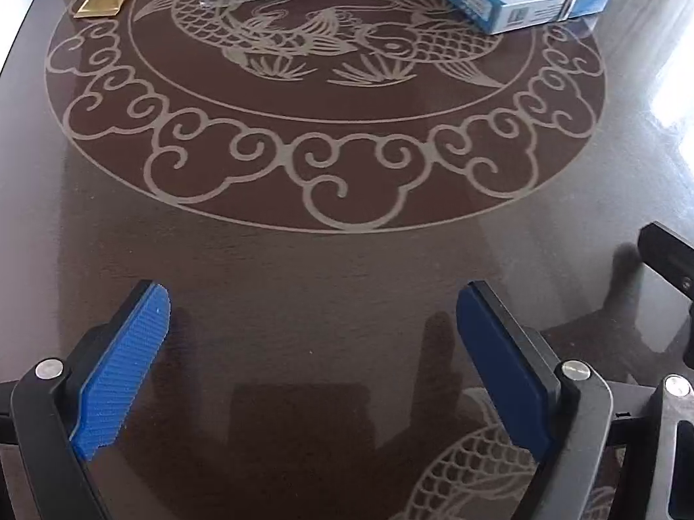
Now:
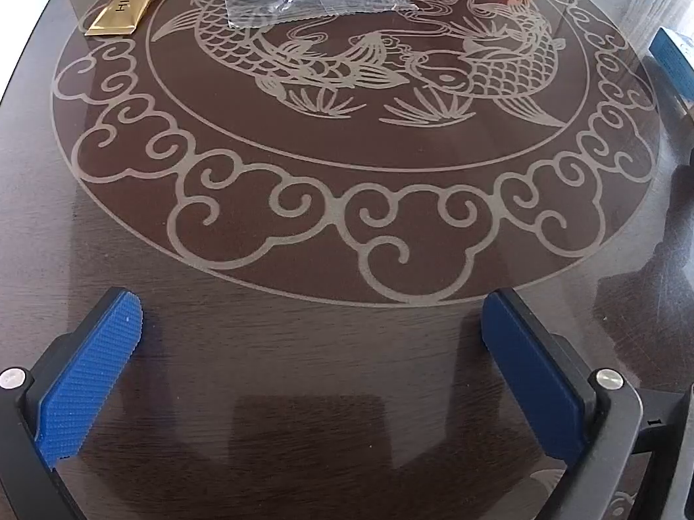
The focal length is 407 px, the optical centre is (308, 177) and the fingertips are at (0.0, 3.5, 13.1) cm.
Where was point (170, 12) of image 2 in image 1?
out of view
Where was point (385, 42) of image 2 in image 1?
[339, 16]
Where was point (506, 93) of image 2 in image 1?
[448, 58]
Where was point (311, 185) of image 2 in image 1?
[265, 134]
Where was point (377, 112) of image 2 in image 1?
[327, 75]
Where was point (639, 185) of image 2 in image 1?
[576, 139]
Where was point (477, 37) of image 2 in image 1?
[426, 10]
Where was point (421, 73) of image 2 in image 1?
[369, 42]
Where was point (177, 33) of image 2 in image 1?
[155, 14]
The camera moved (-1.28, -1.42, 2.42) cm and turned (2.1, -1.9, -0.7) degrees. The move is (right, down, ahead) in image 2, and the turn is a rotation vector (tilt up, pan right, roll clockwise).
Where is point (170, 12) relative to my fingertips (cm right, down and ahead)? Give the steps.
Match in image 1: out of view, so can't triangulate
Estimated depth ≈ 21.0 cm
Right of the camera ≈ -8.0 cm
Down from the camera ≈ -9.5 cm
From the fingertips = (right, down, depth) - fingertips = (-8.0, -9.5, 21.0) - (0.0, 3.5, 13.1) = (-8.0, -13.0, 7.9) cm
Between the fingers? no
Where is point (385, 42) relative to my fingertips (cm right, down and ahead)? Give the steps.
Match in image 1: (339, 16)
Lens distortion: too large to triangulate
Estimated depth ≈ 18.9 cm
Right of the camera ≈ 3.8 cm
Down from the camera ≈ -6.6 cm
From the fingertips = (right, down, depth) - fingertips = (3.8, -6.6, 18.9) - (0.0, 3.5, 13.1) = (3.8, -10.1, 5.8) cm
Between the fingers? no
